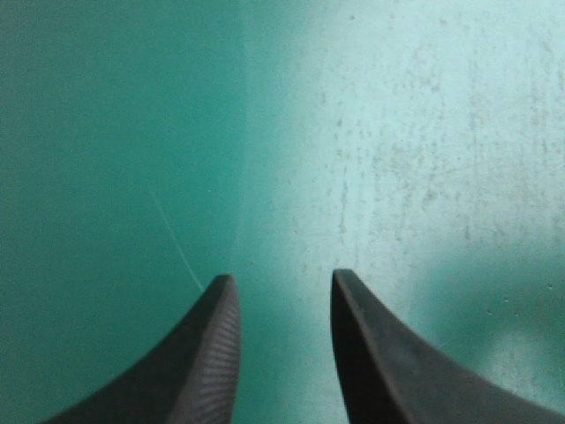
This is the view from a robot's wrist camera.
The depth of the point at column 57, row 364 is 0.271 metres.
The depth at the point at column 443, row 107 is 0.311 metres.
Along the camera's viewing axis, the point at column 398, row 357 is 0.075 metres out.
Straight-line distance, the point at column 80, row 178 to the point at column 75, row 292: 0.076 metres.
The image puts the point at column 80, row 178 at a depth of 0.299 metres.
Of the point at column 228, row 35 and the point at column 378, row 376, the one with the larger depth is the point at column 228, row 35.
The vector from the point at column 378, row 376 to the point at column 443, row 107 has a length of 0.276 metres.
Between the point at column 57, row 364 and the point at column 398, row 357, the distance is 0.262 metres.
